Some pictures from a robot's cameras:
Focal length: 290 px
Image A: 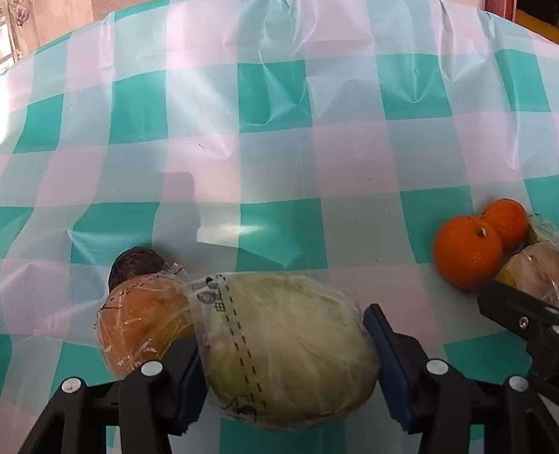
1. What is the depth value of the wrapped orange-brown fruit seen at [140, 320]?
11.0 cm
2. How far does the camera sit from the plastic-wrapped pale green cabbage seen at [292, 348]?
7.9 cm
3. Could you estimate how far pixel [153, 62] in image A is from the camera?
18.9 cm
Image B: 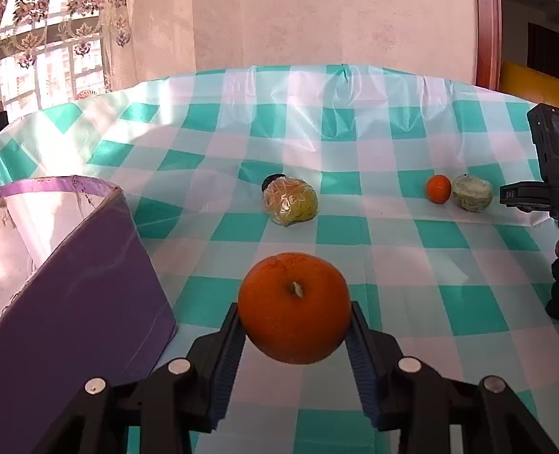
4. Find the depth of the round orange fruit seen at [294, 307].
9.6 cm
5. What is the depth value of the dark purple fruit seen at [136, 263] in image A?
14.7 cm
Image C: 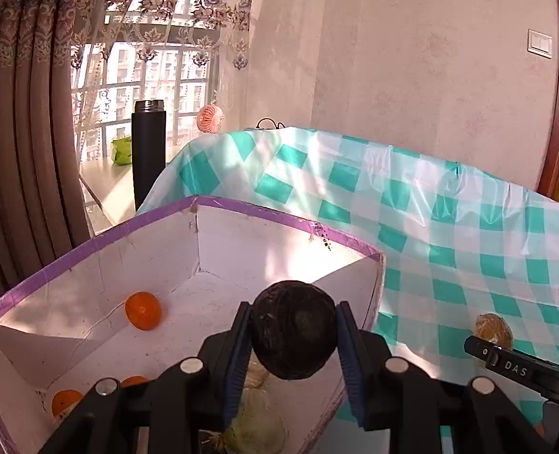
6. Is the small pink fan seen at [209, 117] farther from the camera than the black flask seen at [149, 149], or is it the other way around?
the small pink fan
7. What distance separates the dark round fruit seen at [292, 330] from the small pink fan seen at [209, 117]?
85.2 cm
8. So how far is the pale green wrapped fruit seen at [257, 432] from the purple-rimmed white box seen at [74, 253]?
22.9 cm
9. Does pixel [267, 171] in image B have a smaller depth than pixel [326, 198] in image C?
yes
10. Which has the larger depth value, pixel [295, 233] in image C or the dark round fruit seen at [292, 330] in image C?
pixel [295, 233] in image C
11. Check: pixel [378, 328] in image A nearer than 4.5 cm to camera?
no
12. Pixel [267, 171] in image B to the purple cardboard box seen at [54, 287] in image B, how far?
32.5 cm
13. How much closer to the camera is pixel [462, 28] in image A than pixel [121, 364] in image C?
8.8 cm
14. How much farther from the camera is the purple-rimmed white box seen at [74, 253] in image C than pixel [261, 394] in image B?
7.1 cm
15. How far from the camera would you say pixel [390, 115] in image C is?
99.4 cm
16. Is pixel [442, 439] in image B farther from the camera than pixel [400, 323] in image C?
no
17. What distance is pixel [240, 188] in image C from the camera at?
45.7 cm
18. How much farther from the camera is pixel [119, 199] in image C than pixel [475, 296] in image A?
44.8 cm
